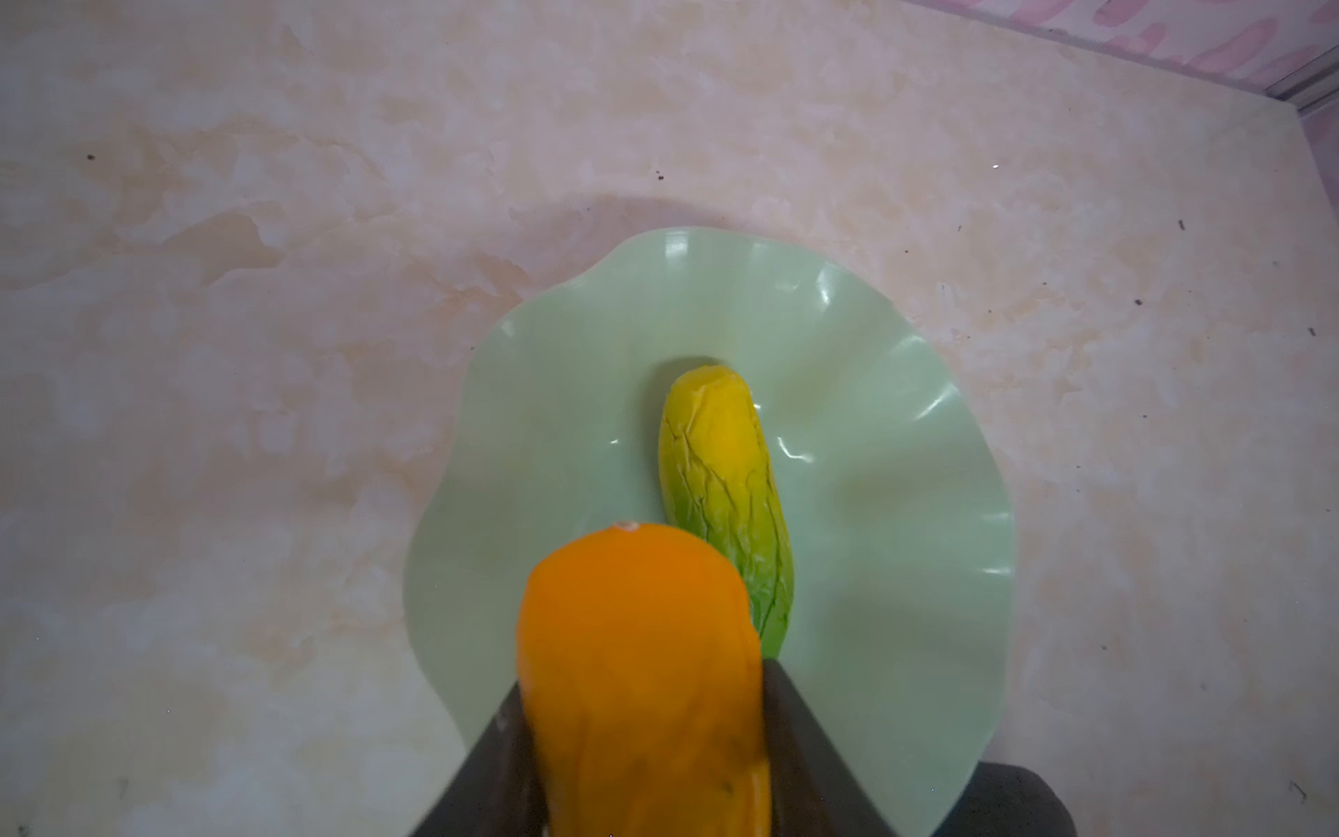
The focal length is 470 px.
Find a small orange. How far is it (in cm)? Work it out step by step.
Position in the image: (639, 655)
Edge pixels: (521, 691), (761, 675)
Size in the image = √((761 - 521)² + (691 - 675)²) = 241 px
Actual size ≈ 4.1 cm
Distance from the camera = focal length · actual size / size in the image = 470 · 4.1 / 241 = 8.0 cm
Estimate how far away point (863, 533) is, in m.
0.222
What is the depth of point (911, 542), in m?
0.209
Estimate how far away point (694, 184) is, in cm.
26.5
